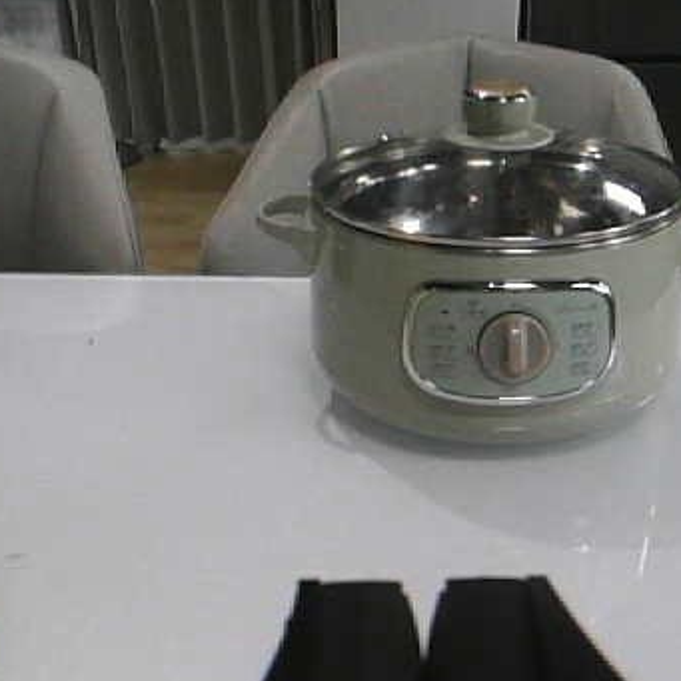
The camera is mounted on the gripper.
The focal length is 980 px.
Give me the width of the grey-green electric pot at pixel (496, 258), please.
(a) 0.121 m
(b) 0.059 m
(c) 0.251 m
c

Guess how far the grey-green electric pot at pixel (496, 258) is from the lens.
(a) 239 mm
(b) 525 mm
b

